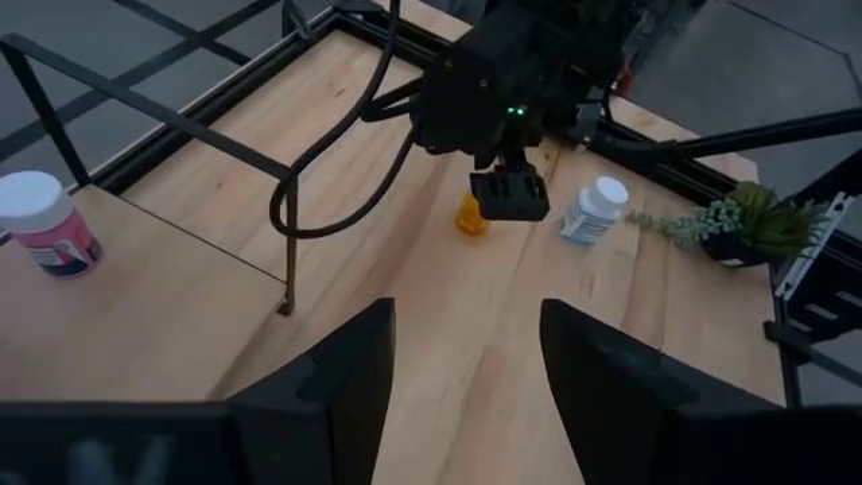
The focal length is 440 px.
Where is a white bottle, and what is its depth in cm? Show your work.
Position in the image: (594, 210)
Endpoints: (564, 240), (620, 183)
Span in the image = √((620 − 564)² + (240 − 183)²) = 80 px
True span ≈ 9.2 cm
Depth = focal length × true span / span in the image = 440 × 9.2 / 80 = 50.6 cm
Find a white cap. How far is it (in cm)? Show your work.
Position in the image: (37, 208)
Endpoints: (37, 171), (37, 232)
Span in the image = 232 − 171 = 61 px
True span ≈ 4.0 cm
Depth = focal length × true span / span in the image = 440 × 4.0 / 61 = 28.9 cm
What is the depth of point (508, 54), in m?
0.248
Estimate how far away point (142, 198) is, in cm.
42.6
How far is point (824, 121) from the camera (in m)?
0.520
